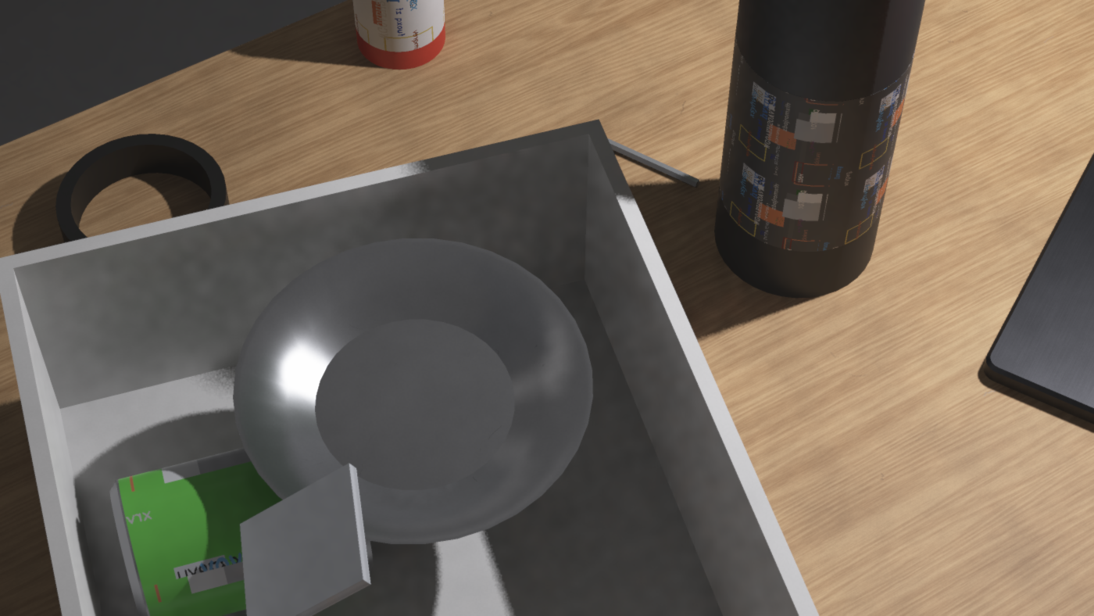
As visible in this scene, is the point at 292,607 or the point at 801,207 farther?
the point at 801,207

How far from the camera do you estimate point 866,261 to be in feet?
3.627

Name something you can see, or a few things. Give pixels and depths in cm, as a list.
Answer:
- plate (416, 386): 96.3 cm

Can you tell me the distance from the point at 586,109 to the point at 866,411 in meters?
0.254

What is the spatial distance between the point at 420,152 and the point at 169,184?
0.143 meters

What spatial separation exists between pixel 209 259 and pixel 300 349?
0.071 metres

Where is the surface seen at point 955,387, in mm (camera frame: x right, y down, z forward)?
(213, 41, 1065)

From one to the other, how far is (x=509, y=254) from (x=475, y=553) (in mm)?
162

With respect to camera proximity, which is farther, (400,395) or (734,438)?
(400,395)

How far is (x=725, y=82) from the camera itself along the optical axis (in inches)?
47.05

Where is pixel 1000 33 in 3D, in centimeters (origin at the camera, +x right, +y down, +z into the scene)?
(27.1, -16.4, 122.0)

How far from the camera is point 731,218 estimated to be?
1082 millimetres

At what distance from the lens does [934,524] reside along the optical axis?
1.014 m

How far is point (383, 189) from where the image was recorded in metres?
0.995

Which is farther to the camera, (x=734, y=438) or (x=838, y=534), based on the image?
(x=838, y=534)

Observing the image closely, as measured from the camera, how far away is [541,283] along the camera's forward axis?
0.977 m

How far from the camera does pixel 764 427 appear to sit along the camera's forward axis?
3.441ft

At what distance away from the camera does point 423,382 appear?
3.163 ft
